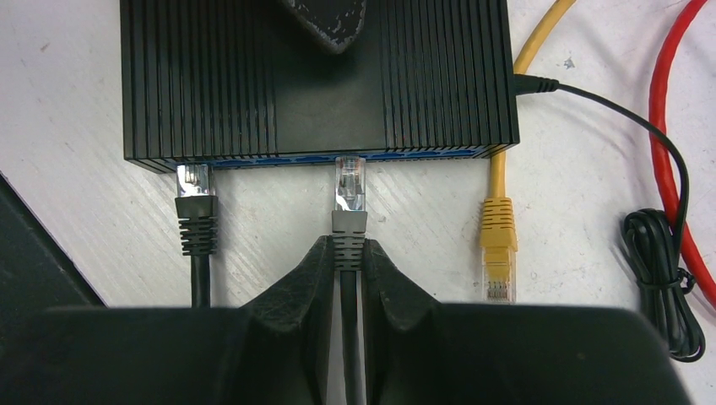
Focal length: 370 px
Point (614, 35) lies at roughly 17.2 centimeters from the camera.
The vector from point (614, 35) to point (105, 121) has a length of 23.0 centimeters.
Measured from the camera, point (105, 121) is 14.6 centimeters away.
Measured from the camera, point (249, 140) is 12.7 centimeters away.
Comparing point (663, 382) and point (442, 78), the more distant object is point (442, 78).
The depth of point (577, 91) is 15.4 centimeters.
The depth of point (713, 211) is 17.1 centimeters.
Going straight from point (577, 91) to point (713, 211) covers 9.2 centimeters.
